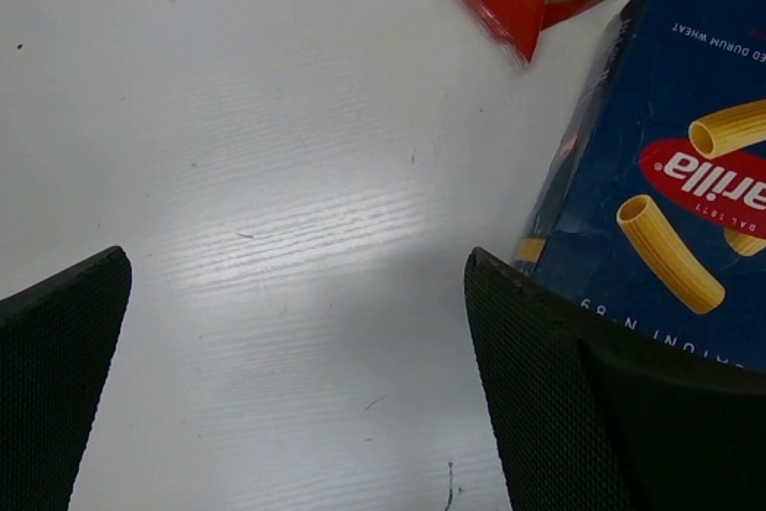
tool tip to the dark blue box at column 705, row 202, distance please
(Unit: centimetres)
Roughly 21.8 centimetres.
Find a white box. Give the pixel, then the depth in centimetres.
This image doesn't seem to have a white box in it.
